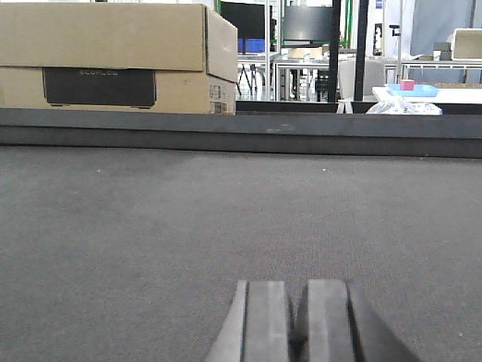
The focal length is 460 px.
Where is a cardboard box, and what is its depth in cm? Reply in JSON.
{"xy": [159, 57], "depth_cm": 92.6}
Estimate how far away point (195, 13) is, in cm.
90.1
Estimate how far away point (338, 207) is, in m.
0.65
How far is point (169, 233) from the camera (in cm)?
57.1
